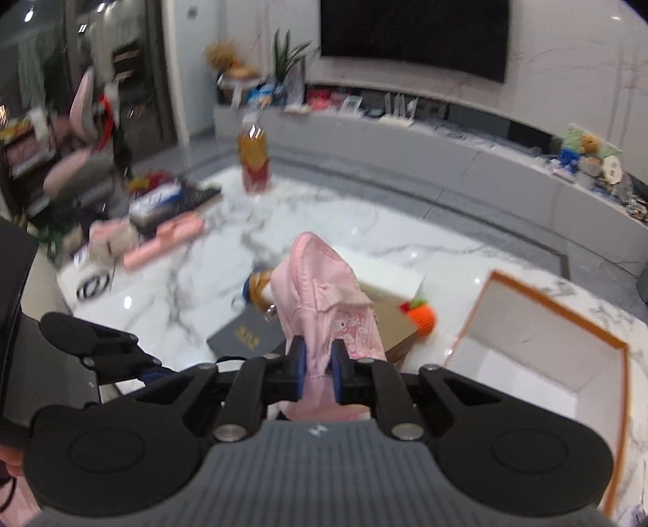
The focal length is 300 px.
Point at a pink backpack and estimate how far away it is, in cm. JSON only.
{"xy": [320, 292], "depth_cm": 15.1}
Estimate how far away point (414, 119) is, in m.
1.70
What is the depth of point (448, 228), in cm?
135.1
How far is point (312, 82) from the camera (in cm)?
201.7
